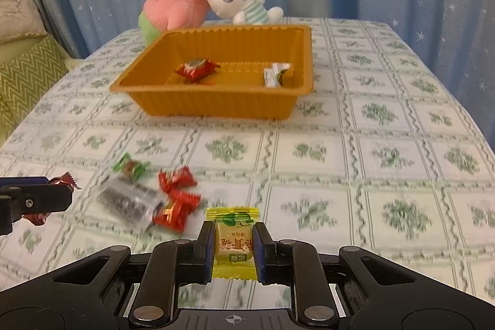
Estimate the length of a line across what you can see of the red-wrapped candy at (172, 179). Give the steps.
Physical size: about 3.7 cm
Opposite edges: (159, 183), (191, 174)
Apparent size = sqrt((191 - 159)^2 + (183 - 174)^2) = 33 px
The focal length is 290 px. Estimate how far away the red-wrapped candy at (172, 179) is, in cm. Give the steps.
Depth = focal length * physical size / apparent size = 290 * 3.7 / 33 = 32.5 cm
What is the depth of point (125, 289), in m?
0.078
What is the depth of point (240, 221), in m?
0.143
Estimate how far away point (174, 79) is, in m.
0.496
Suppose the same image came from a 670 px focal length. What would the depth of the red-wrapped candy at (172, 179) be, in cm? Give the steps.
Depth = focal length * physical size / apparent size = 670 * 3.7 / 33 = 75.1 cm
